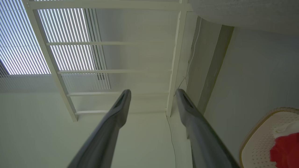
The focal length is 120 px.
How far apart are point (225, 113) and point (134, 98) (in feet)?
2.328

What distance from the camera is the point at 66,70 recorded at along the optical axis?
871 millimetres

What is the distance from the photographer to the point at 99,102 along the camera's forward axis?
1.075 metres

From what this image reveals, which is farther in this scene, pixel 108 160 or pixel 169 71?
pixel 169 71

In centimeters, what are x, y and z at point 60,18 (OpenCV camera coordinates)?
(-55.3, -40.9, 68.7)

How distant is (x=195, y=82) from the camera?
2.791 feet

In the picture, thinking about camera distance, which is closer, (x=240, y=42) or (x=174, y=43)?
(x=240, y=42)

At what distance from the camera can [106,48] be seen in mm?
909

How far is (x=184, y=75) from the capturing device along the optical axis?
1.028m

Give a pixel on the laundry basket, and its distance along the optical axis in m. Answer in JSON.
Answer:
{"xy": [259, 137], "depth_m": 0.333}

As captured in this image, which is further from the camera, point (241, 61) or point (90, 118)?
point (90, 118)

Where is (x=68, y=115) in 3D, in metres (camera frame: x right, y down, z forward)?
(-0.748, 0.292, 1.041)

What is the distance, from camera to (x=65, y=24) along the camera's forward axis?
2.337 ft

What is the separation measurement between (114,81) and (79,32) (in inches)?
18.25

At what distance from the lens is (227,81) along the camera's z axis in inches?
24.53

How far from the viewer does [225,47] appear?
23.70 inches

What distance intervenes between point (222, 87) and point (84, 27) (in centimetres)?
93.9

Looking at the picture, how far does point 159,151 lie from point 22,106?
136.2 cm
